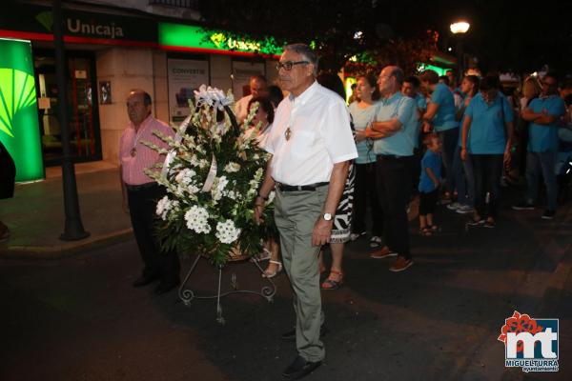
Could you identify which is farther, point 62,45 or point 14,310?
point 62,45

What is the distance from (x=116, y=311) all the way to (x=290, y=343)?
1748mm

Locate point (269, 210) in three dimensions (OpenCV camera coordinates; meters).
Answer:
(-0.14, 0.17, 4.52)

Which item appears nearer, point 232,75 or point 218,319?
point 218,319

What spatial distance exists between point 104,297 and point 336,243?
2362 mm

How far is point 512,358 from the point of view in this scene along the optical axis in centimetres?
380

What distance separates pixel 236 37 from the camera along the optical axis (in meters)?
13.6

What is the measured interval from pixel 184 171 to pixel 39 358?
5.93 feet

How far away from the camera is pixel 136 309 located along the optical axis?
16.2ft

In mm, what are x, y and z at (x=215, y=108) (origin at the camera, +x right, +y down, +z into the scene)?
(-613, -721, 4641)

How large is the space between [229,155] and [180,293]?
4.52 feet

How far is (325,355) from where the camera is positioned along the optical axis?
396cm

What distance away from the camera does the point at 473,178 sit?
7.93 metres

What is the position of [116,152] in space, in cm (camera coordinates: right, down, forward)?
(-430, -96, 1348)

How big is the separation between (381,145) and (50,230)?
15.9 ft

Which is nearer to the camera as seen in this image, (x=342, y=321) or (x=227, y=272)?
(x=342, y=321)

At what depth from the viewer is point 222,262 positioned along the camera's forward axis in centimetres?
441

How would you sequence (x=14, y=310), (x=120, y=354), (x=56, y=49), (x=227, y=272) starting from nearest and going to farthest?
(x=120, y=354) < (x=14, y=310) < (x=227, y=272) < (x=56, y=49)

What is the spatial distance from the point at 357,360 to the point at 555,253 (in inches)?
143

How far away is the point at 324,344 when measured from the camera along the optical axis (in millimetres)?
4141

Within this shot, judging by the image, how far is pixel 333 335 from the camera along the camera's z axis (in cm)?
429

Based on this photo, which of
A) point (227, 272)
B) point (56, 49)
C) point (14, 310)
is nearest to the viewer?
point (14, 310)

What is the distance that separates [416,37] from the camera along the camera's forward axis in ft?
48.4
